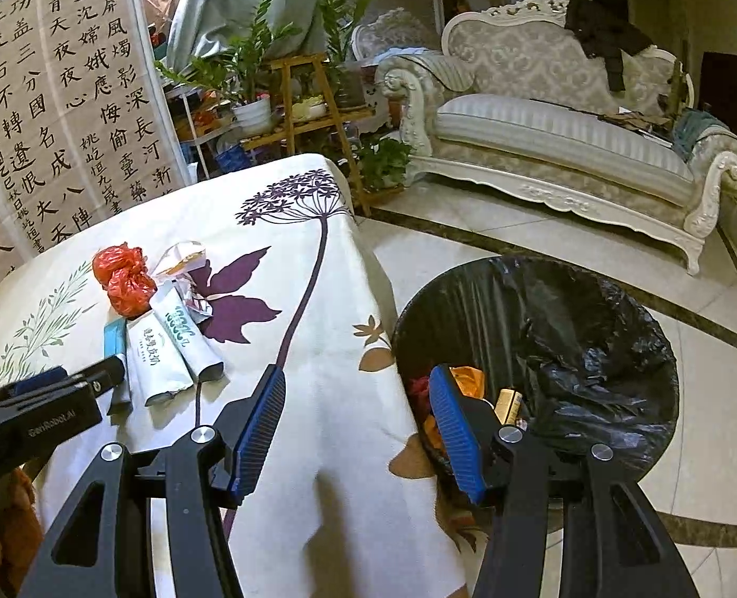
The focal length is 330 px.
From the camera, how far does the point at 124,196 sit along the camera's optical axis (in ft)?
2.636

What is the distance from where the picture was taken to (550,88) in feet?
4.393

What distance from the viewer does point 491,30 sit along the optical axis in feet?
4.461

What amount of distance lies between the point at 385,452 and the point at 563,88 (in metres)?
2.019

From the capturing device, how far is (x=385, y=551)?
0.097 metres

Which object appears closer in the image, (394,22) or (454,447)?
(454,447)

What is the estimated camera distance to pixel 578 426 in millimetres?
221

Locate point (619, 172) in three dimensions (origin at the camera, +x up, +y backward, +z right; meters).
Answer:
(0.505, -0.962, 1.034)

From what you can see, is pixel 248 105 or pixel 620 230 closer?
pixel 248 105

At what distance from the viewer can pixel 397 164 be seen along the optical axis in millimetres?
1365

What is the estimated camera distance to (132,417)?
0.148m

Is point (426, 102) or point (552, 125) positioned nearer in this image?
point (552, 125)

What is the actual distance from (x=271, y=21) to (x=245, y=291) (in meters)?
1.469

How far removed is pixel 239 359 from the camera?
17.5cm

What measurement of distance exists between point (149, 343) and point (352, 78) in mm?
1298

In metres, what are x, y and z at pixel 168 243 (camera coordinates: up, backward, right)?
(0.057, -0.291, -0.208)

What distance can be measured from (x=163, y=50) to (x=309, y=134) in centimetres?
74.2

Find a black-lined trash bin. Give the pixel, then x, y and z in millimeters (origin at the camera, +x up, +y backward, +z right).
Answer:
[569, 320], at (-26, -322, 229)
